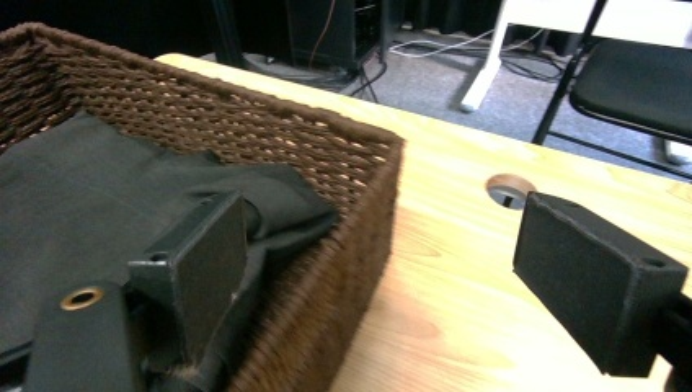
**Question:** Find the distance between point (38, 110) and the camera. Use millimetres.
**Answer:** approximately 348 mm

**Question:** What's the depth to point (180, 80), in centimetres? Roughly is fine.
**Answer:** approximately 28 cm

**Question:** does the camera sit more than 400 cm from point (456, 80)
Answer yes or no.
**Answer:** no

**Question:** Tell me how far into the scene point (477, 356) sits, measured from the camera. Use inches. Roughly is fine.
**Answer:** approximately 9 in

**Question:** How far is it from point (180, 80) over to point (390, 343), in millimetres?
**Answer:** approximately 251 mm

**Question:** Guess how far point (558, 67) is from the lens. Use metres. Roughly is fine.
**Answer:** approximately 1.77 m

